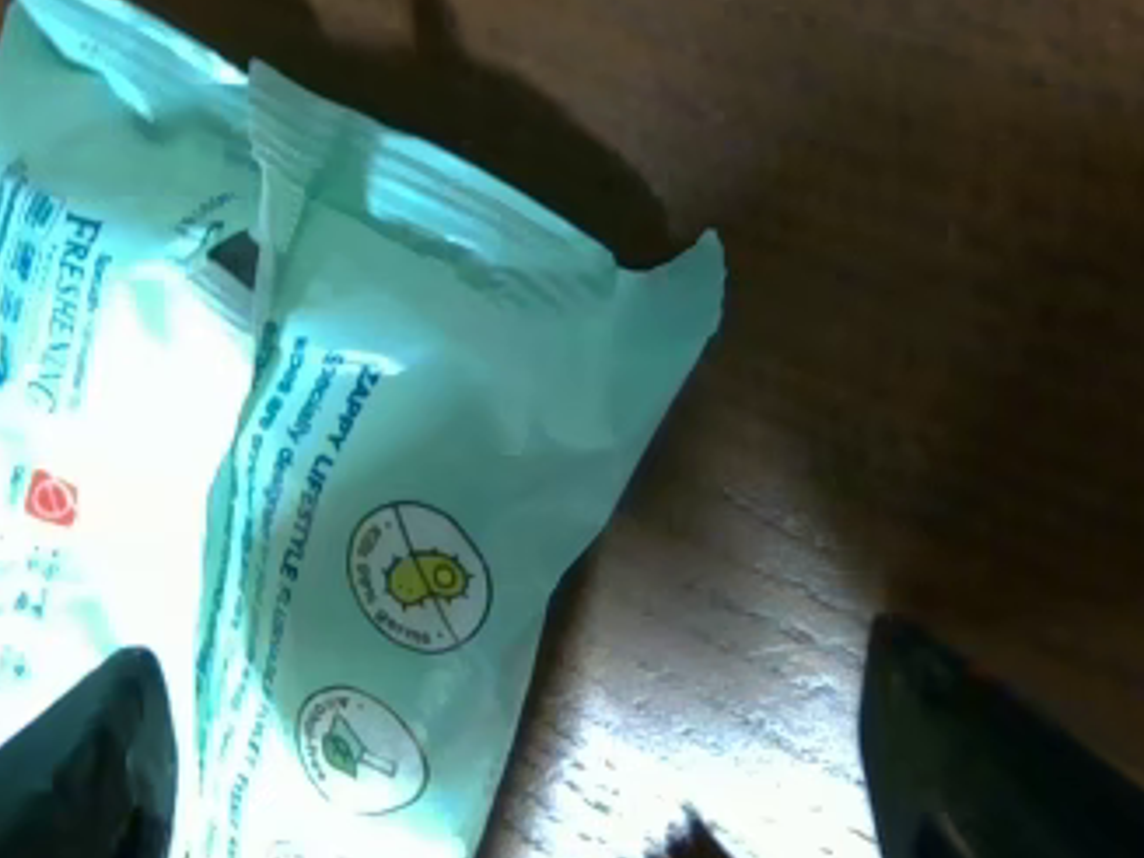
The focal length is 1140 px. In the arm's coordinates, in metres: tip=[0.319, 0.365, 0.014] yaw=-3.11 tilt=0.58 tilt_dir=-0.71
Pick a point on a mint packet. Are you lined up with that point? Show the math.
Mint packet: pixel (271, 565)
Going straight down, the gripper lands at: (488, 734)
Error right in the image ≈ -0.017 m
Error up in the image ≈ 0.014 m
Image right, in the arm's axes = (cos(yaw), sin(yaw)) = (cos(-3.11), sin(-3.11)) = (-1.000, -0.032)
Image up, in the arm's axes = (-sin(yaw), cos(yaw)) = (0.032, -1.000)
Move = error right × image right + error up × image up = -0.017 × (-1.000, -0.032) + 0.014 × (0.032, -1.000) = (0.017, -0.013) m
Target = tip + move = (0.319, 0.365) + (0.017, -0.013) = (0.336, 0.352) m
Distance to move = √(0.017² + (-0.013)²) = 0.021 m
Lined up (within 0.02 m)? 0.021 ≥ 0.02, so no
